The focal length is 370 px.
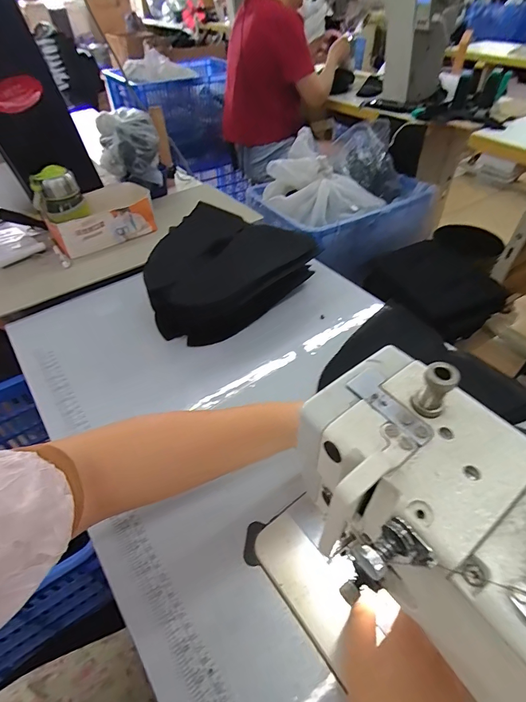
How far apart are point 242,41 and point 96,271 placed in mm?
1325

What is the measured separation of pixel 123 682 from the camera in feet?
1.483

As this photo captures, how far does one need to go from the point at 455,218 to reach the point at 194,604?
241.7cm

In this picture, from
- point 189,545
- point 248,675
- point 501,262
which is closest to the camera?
point 248,675

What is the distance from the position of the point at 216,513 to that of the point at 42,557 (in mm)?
178

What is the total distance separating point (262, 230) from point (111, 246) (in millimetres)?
324

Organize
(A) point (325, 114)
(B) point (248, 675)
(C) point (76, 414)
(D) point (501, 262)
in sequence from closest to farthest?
(B) point (248, 675) < (C) point (76, 414) < (D) point (501, 262) < (A) point (325, 114)

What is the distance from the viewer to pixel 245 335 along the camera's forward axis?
0.588m

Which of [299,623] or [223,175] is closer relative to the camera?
[299,623]

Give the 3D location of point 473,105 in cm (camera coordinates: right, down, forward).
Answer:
(80.4, -93.5, 139.9)

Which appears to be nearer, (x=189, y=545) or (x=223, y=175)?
(x=189, y=545)

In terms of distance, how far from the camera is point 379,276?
1.198 m

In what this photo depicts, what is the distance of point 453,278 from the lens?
1087mm

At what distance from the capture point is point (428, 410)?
0.689 ft

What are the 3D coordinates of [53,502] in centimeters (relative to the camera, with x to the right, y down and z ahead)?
(-15.3, 11.1, 26.7)

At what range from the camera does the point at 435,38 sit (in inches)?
51.92

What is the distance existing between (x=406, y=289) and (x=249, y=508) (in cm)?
94.3

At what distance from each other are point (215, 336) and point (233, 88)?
1427mm

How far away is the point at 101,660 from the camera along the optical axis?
0.461 m

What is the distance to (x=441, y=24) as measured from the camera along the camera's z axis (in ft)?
4.217

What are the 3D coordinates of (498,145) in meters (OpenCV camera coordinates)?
(0.753, -0.656, 1.170)

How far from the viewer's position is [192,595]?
34.7 centimetres

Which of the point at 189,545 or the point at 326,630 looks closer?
the point at 326,630
